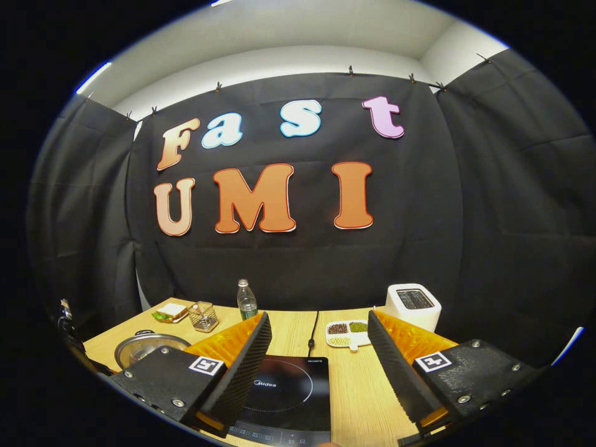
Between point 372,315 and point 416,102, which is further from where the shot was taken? Point 416,102
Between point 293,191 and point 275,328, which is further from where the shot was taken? Point 293,191
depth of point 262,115 0.834 metres
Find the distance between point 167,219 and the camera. 0.870 metres
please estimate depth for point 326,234 0.812 metres
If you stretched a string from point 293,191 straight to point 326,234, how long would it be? 0.249 metres
